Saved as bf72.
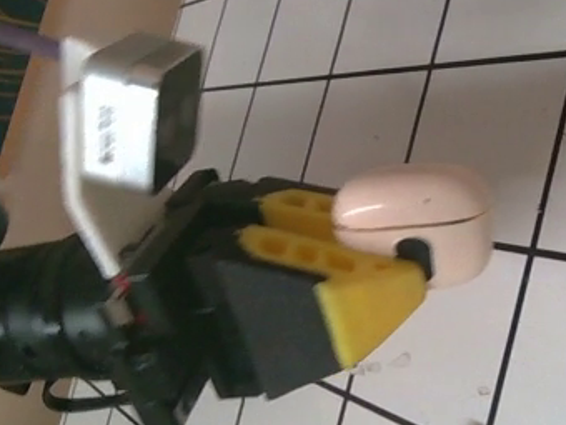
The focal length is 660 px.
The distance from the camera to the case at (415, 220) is 8.3 inches.
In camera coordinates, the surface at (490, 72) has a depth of 13.8 inches.
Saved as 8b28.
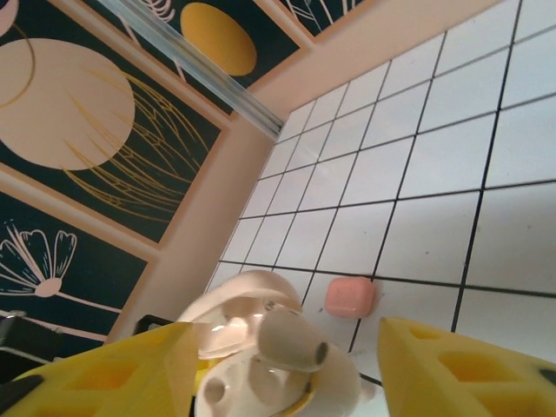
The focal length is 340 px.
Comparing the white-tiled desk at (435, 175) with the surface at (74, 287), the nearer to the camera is the white-tiled desk at (435, 175).
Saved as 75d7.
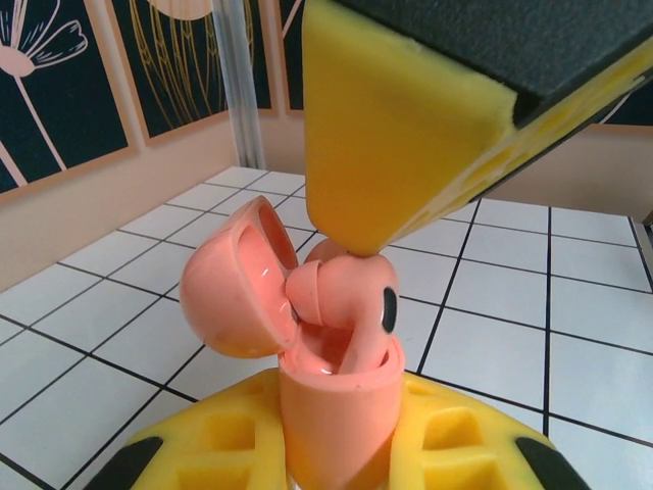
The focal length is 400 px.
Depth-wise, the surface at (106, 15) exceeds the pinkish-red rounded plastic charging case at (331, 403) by 19.5 inches.
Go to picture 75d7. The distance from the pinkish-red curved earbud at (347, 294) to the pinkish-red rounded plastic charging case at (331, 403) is 0.7 inches.
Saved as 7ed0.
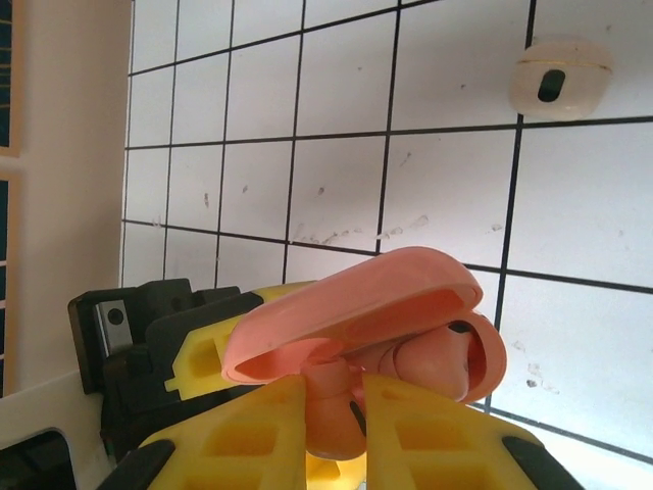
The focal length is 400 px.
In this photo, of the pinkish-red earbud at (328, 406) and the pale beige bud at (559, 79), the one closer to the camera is the pinkish-red earbud.
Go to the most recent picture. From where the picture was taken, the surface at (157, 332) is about 4.8 inches away.
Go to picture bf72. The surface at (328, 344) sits 8.4 inches from the camera.
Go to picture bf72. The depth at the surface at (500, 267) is 12.3 inches.
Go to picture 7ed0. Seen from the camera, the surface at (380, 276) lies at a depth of 3.2 inches.
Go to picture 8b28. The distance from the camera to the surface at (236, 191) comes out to 32.8 inches.
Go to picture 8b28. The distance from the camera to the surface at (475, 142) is 14.4 inches.
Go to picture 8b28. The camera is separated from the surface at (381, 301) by 13.9 inches.
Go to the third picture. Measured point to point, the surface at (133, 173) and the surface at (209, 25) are 12.5 inches apart.
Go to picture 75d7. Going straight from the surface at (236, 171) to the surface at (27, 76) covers 15.1 inches.
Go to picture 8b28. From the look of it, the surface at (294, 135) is 29.7 inches from the camera.
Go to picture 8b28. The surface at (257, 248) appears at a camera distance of 24.3 inches.
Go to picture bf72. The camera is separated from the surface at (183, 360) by 8.8 inches.
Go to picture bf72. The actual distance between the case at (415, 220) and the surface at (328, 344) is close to 1.9 inches.
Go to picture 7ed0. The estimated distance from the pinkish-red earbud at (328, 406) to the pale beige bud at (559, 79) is 9.7 inches.
